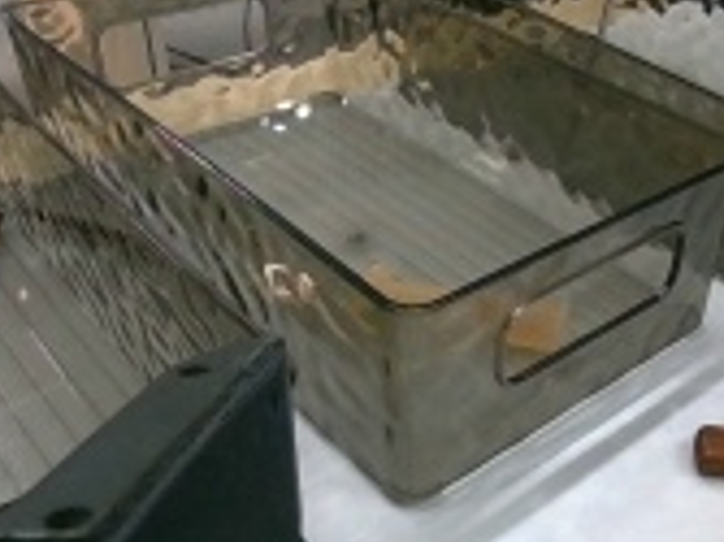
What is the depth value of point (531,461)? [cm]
Maybe 29.9 cm.
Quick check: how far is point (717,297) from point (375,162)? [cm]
They're about 17.7 cm apart.
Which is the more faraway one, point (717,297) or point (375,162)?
That would be point (375,162).
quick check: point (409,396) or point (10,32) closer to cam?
Should be point (409,396).
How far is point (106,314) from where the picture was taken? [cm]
Estimated at 34.7 cm.
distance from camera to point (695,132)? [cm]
Estimated at 32.4 cm.
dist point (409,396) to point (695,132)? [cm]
It's about 15.0 cm.
